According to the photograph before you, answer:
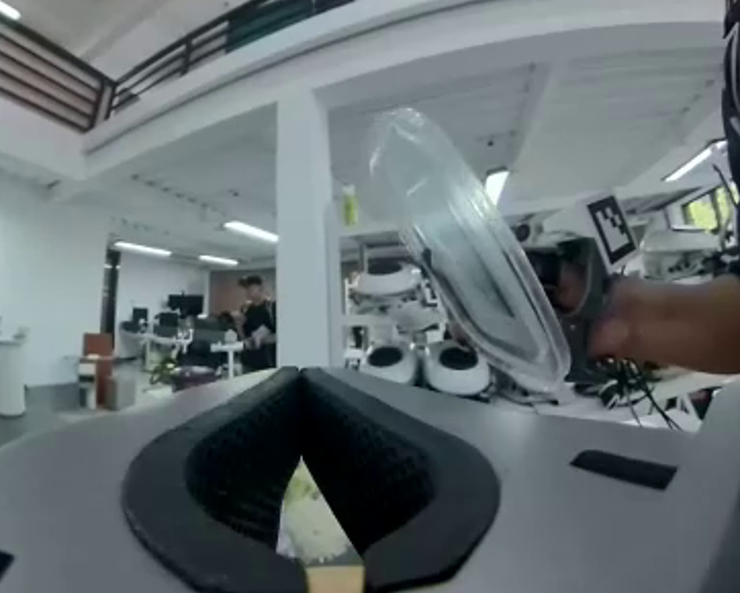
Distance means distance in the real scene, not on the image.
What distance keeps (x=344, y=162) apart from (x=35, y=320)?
4.537 m

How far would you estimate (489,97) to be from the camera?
7.395 ft

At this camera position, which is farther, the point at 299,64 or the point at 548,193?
the point at 548,193

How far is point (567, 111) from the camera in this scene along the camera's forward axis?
2460 mm

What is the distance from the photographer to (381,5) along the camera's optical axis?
1363 millimetres

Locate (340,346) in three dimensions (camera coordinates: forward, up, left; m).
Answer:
(1.663, -0.265, 0.150)

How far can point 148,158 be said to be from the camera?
207.3 centimetres

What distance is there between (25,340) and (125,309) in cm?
403.8

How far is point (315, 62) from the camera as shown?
5.122 feet

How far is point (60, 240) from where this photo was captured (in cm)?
289.4

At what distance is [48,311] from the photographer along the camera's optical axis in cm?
281.7

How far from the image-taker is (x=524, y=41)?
1369mm

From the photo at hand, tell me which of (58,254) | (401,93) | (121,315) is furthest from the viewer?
(121,315)

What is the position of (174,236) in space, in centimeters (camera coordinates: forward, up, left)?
(526.9, 107.3, 385.6)

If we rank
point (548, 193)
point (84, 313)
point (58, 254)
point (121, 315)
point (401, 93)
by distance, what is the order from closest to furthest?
1. point (401, 93)
2. point (58, 254)
3. point (84, 313)
4. point (548, 193)
5. point (121, 315)

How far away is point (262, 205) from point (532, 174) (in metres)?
3.903

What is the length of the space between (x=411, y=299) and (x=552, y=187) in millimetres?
4025

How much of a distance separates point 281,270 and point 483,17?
1.903m

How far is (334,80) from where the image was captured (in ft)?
5.104

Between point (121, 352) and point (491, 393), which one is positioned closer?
point (491, 393)

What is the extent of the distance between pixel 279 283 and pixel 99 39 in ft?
17.745

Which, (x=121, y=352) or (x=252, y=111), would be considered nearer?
(x=252, y=111)

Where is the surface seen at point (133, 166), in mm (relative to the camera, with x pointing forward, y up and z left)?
(2161, 1144, 2193)
